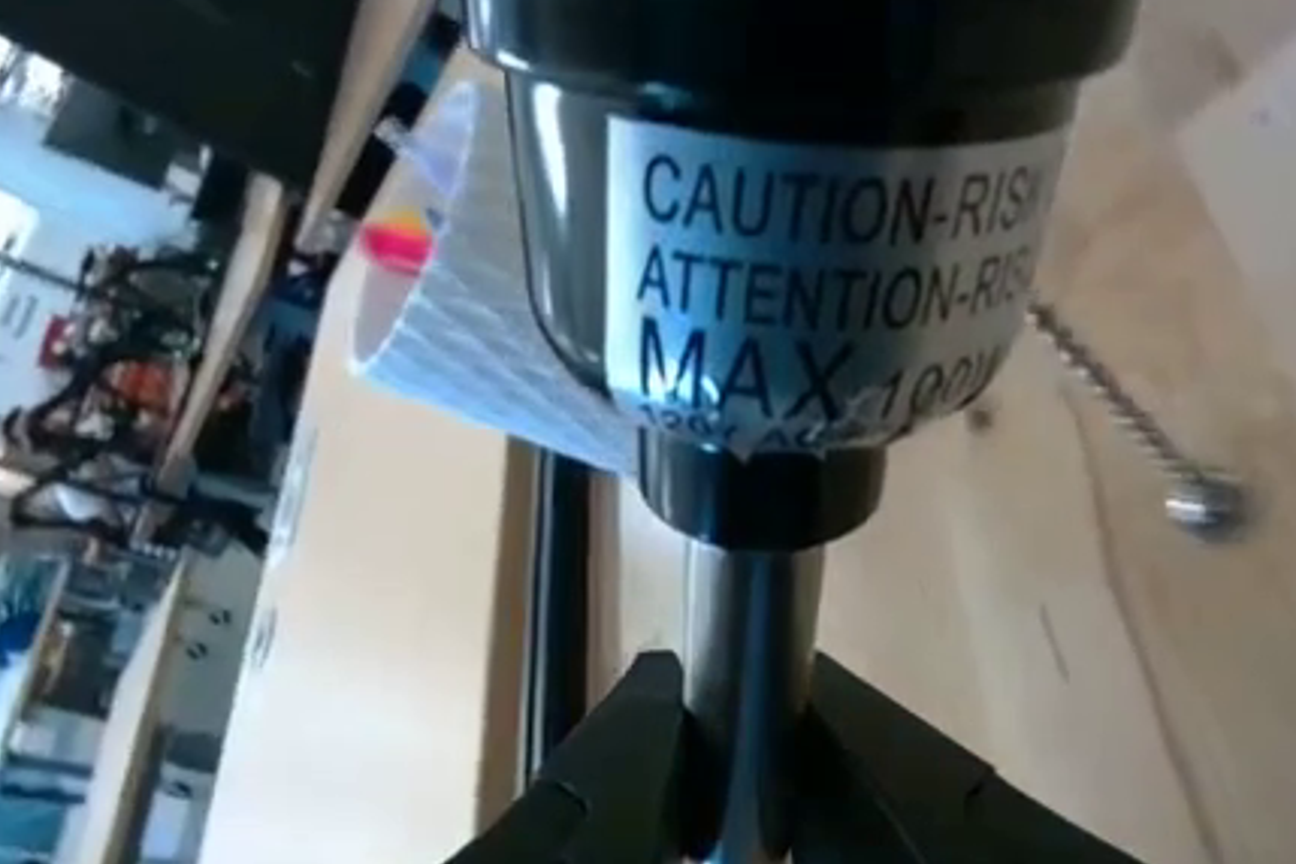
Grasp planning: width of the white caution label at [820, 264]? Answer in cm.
2.0 centimetres
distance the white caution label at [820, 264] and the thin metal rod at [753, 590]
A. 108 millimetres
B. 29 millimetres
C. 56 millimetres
B
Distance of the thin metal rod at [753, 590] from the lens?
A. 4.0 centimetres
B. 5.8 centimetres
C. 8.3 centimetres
C
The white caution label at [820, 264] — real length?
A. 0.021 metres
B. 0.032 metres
B
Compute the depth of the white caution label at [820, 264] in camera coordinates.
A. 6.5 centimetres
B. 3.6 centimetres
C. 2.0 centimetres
A
